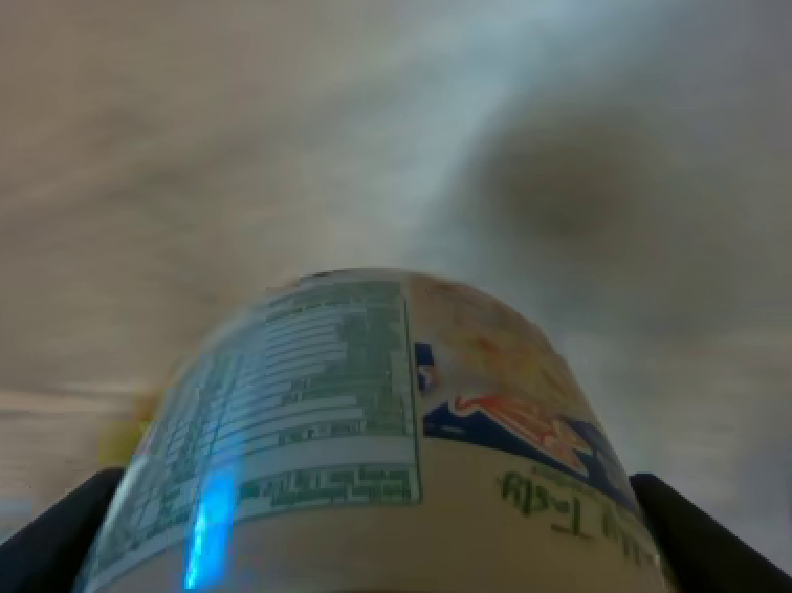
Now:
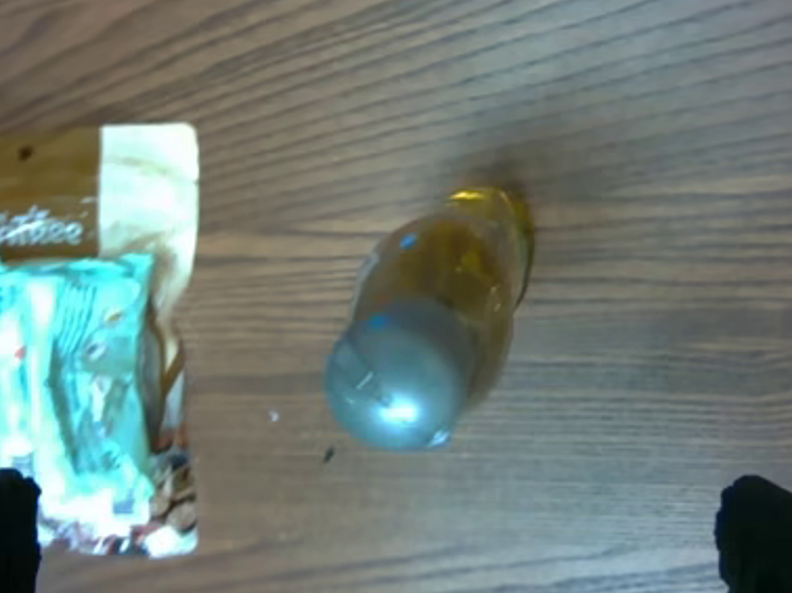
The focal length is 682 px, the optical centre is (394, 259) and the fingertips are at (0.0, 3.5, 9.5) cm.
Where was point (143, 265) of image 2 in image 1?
out of view
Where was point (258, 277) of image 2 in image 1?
[32, 430]
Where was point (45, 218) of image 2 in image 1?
out of view
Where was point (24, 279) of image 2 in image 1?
out of view
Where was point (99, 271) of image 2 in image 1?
out of view
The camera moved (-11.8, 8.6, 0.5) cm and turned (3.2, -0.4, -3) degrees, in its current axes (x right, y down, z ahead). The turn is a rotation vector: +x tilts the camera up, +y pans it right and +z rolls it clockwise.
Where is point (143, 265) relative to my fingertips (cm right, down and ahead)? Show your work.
Same point in image 1: out of view, so can't triangulate
Depth by eye: about 30.8 cm
Right of the camera = (x - centre x) * depth / focal length = (143 - 394) * 30.8 / 682 = -11.3 cm
Down from the camera = (y - centre y) * depth / focal length = (265 - 259) * 30.8 / 682 = 0.3 cm
Offset = (right, down, depth) - fingertips = (-11.3, 0.3, 30.8) - (0.0, 3.5, 9.5) = (-11.3, -3.2, 21.3) cm
Between the fingers? no
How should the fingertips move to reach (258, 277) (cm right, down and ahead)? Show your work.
Same point in image 1: (32, 430)
Lens distortion: small
Without the rotation = (32, 430) rotated by (-3.2, 0.4, 3) degrees = (23, 451)
Parallax in x = 23 - 258 = -235 px
Pixels from centre = 23 - 394 = -371 px
Depth = (focal length * move right - pixels from centre * move ahead) / parallax = (682 * (-11.8) - (-371) * 0.5) / (-235) = (-8047.6 - (-185.5)) / (-235) = -7862.1 / (-235) = 33.5 cm
Right of the camera = (x - centre x) * depth / focal length = (258 - 394) * 33.5 / 682 = -6.7 cm
Down from the camera = (y - centre y) * depth / focal length = (277 - 259) * 33.5 / 682 = 0.9 cm
Offset = (right, down, depth) - fingertips = (-6.7, 0.9, 33.5) - (0.0, 3.5, 9.5) = (-6.7, -2.6, 24.0) cm
Between the fingers? no
